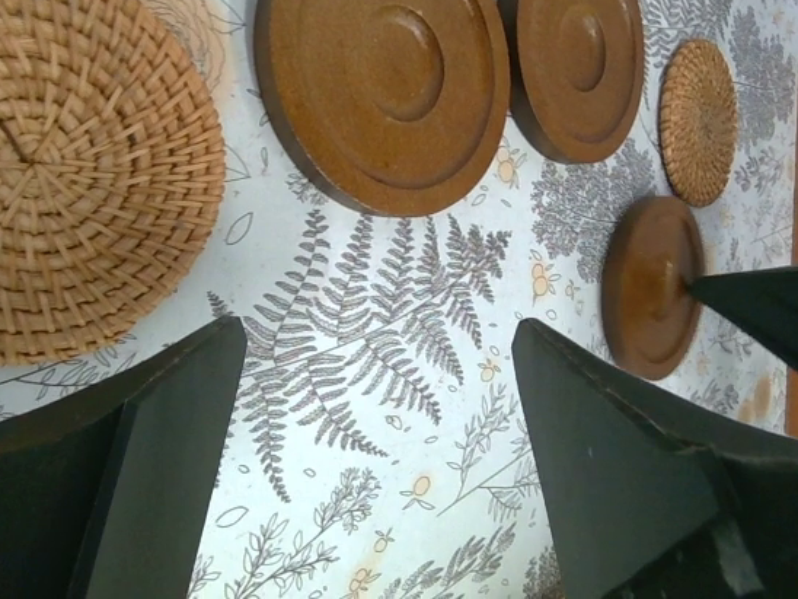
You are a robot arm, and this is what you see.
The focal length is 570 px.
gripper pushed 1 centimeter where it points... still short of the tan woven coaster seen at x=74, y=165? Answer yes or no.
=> yes
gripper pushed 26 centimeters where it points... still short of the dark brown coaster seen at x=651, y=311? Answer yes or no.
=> no
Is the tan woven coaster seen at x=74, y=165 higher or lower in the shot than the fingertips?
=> higher
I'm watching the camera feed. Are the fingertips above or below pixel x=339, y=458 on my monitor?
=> above
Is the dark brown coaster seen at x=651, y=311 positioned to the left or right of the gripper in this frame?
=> right
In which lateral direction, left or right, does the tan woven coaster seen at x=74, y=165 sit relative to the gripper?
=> left
